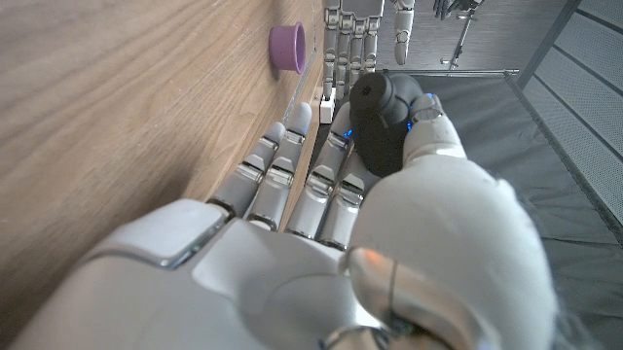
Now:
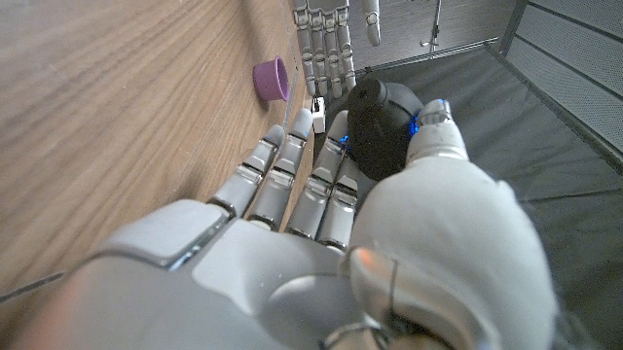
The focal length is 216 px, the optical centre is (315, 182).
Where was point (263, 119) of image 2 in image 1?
[271, 87]
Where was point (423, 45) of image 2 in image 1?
[444, 62]
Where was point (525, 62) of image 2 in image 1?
[537, 103]
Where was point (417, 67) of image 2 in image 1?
[432, 81]
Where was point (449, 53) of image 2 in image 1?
[467, 75]
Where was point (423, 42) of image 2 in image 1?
[444, 59]
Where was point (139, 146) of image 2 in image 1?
[121, 59]
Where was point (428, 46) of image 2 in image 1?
[448, 65]
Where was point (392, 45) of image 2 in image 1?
[413, 55]
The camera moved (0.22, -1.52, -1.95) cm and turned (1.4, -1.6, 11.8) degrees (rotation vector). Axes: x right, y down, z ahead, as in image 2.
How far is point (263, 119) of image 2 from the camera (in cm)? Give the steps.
Same point in image 1: (271, 87)
Lens distortion: small, but non-square pixels can throw off triangulation
Depth ≈ 36.2 cm
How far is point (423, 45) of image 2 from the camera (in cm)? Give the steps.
Same point in image 1: (444, 62)
Lens distortion: small, but non-square pixels can throw off triangulation
Depth ≈ 174.1 cm
